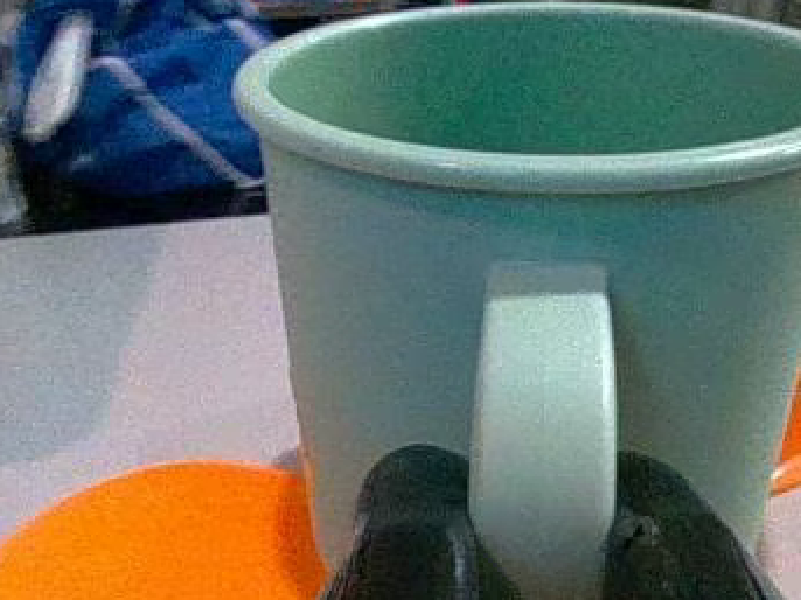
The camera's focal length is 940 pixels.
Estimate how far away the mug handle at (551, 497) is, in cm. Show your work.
True span ~ 1.2 cm
Endpoints: (470, 497), (615, 497)
Apparent span = 615 - 470 = 145 px
Depth = focal length * true span / apparent span = 940 * 1.2 / 145 = 7.8 cm
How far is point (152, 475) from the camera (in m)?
0.358
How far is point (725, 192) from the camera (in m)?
0.094
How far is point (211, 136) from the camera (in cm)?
83.6
